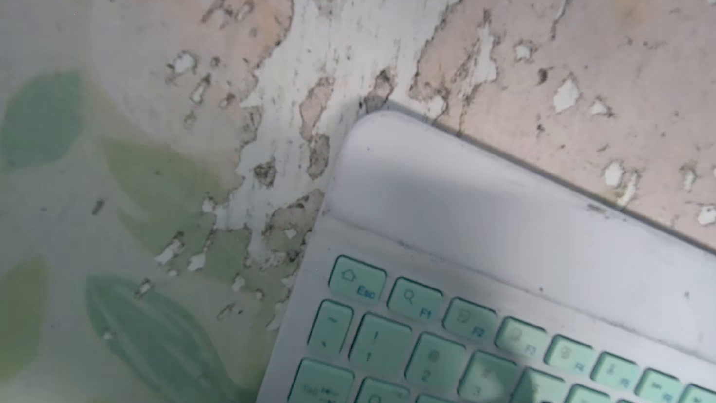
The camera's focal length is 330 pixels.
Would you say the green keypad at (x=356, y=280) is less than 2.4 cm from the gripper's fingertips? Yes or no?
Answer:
No
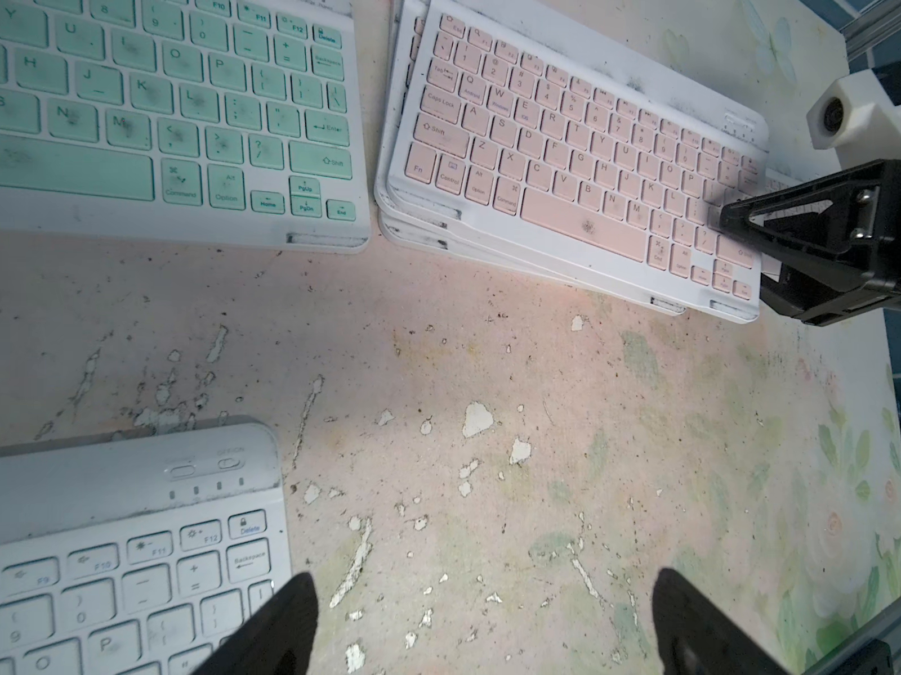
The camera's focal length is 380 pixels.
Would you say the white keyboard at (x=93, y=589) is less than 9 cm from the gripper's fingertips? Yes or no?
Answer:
No
